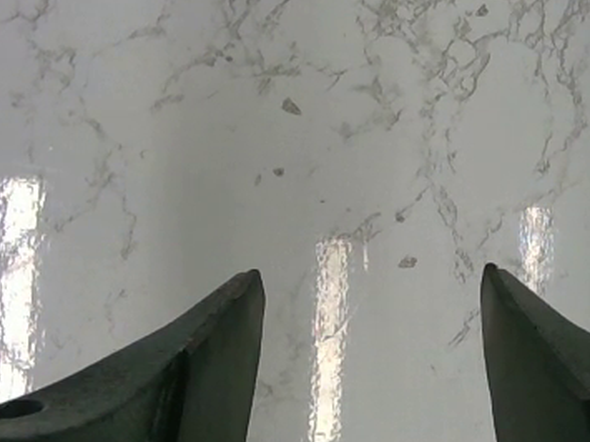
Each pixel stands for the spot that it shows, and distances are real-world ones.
How long would a straight line from point (x=271, y=333) to point (x=147, y=261) be?
7.1 centimetres
What depth does the camera see point (x=37, y=57) at?
30.6 centimetres
Between point (x=25, y=107) and point (x=447, y=208), which is nearer the lens?
Point (x=25, y=107)
What distance separates point (x=328, y=434) from the camera?
34.6 centimetres
More than 10 centimetres between the camera and point (x=271, y=333)? Write 1 for yes and 0 for no.
1
Quick one: depth of point (x=147, y=261)?
32.1 centimetres
